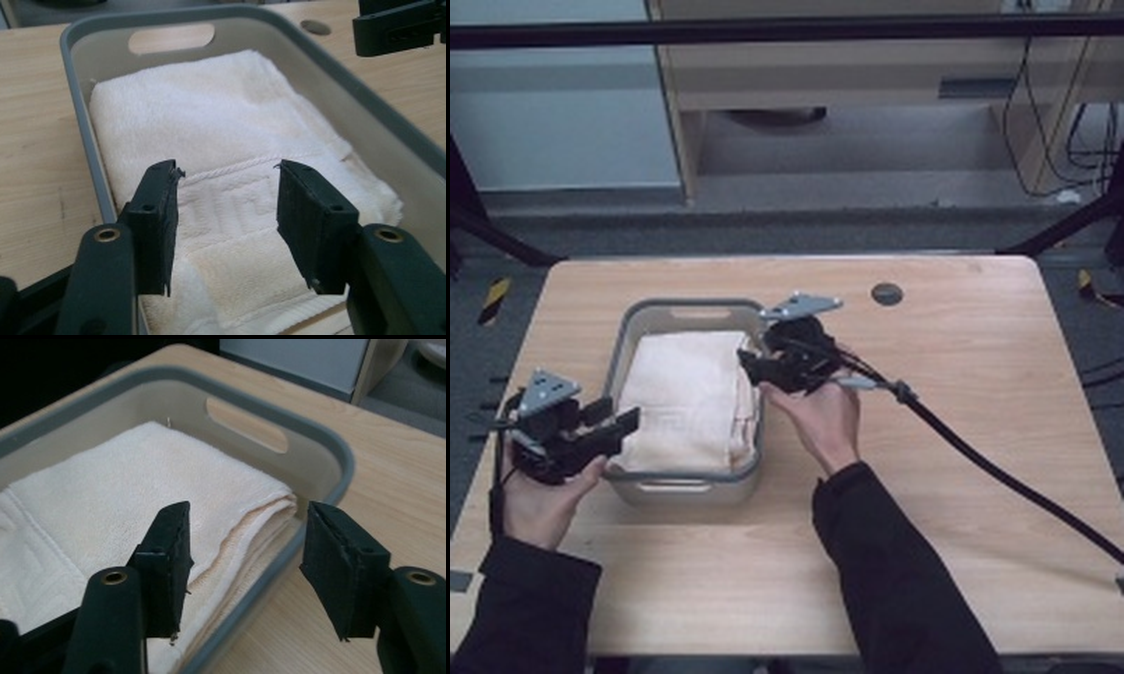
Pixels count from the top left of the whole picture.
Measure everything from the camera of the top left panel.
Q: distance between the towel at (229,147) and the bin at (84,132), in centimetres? Around 8.7 centimetres.
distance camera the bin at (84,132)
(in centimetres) Around 15.5 centimetres.
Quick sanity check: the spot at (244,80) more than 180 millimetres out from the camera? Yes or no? Yes.
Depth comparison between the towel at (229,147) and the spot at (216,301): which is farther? The towel at (229,147).
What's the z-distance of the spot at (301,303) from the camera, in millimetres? Around 169 millimetres.
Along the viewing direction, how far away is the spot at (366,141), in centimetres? Around 22.9 centimetres.
